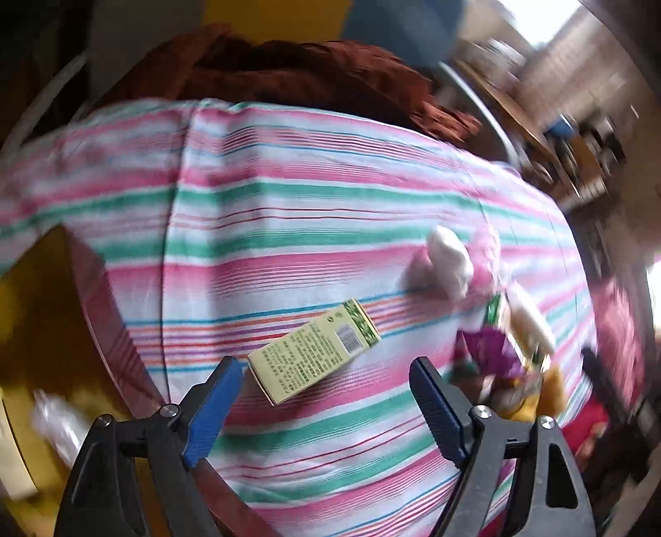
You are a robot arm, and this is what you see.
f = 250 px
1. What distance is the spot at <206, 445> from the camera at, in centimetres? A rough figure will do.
7 cm
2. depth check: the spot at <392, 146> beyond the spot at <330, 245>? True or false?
true
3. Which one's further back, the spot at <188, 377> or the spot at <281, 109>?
the spot at <281, 109>
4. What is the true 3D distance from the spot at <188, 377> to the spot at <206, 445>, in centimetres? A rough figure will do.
8 cm
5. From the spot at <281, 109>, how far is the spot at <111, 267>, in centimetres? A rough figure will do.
22 cm
